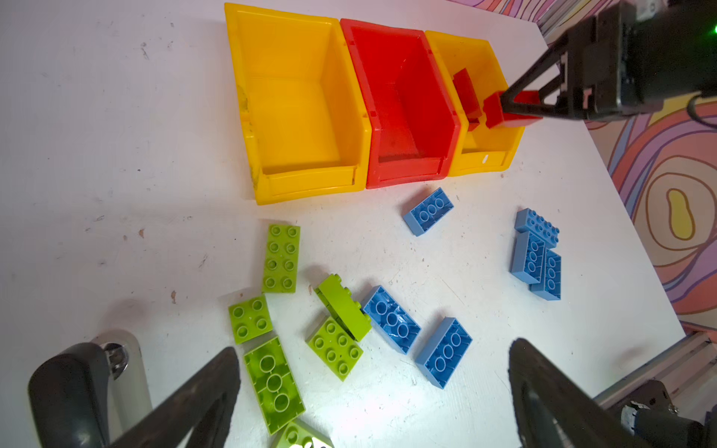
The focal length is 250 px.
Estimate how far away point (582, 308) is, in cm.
39.4
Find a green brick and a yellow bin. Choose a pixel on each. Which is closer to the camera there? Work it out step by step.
Green brick: at (340, 352), depth ≈ 24.2 cm
Yellow bin: at (302, 109), depth ≈ 32.7 cm
Comparison: 24.2 < 32.7
Closer to the camera: green brick
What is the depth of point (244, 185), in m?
0.278
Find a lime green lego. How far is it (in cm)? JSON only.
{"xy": [267, 367], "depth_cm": 22.0}
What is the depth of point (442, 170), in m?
0.329
